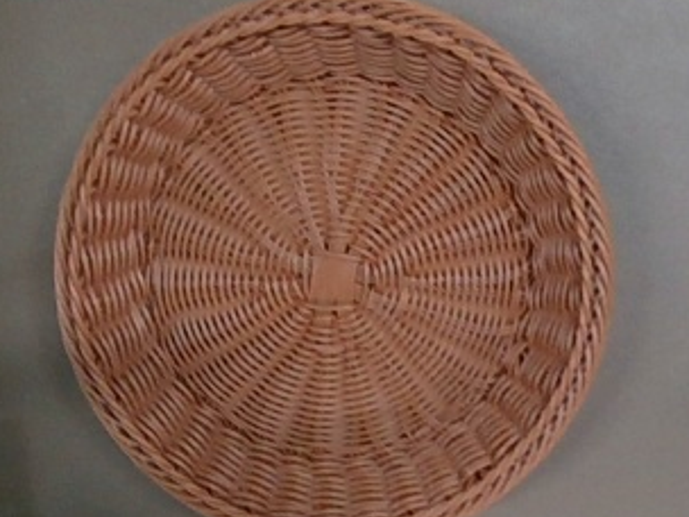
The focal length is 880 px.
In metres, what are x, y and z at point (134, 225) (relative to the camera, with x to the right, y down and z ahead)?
(-0.116, -0.017, 0.501)

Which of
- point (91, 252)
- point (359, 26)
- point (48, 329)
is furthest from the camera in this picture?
point (48, 329)

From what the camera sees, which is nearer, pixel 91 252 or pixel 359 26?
pixel 359 26

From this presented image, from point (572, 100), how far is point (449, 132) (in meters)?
0.07

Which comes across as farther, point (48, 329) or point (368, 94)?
point (48, 329)

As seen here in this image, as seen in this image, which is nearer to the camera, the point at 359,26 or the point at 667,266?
the point at 359,26

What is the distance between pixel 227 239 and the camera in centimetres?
50.9

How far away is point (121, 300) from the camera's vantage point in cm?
49.9

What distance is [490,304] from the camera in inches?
19.73

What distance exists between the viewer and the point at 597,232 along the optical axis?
450mm

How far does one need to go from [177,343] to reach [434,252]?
0.16 m

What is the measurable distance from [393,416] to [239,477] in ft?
0.32

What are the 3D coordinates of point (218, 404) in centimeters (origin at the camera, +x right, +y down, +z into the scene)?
(-7.4, 8.7, 51.8)

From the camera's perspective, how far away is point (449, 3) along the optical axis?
496mm

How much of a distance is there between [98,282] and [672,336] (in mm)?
329

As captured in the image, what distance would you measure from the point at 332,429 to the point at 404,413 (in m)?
0.04

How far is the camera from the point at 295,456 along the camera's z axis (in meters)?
0.52

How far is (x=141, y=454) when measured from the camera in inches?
19.14

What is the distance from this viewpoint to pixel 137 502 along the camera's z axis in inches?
21.35

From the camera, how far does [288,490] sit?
501 millimetres

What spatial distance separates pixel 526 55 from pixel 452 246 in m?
0.11

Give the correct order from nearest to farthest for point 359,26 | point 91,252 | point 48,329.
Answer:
point 359,26, point 91,252, point 48,329

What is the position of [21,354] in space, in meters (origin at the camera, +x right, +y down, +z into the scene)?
(-0.194, 0.059, 0.536)
